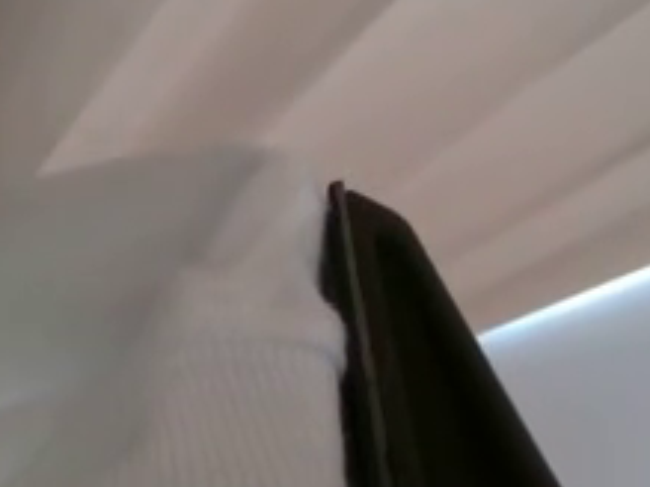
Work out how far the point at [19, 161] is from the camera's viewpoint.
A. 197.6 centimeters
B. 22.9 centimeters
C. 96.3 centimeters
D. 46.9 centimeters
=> C. 96.3 centimeters
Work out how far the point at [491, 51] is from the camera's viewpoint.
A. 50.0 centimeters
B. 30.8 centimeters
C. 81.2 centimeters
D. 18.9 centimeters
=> C. 81.2 centimeters
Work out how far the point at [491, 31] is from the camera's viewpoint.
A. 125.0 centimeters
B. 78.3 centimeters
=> B. 78.3 centimeters
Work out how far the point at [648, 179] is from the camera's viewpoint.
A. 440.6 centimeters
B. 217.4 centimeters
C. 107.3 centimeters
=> C. 107.3 centimeters
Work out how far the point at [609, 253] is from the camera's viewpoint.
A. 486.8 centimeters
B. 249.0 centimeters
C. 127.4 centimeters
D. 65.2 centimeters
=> C. 127.4 centimeters
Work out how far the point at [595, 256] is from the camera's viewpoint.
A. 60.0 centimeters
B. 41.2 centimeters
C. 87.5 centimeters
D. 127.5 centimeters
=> D. 127.5 centimeters
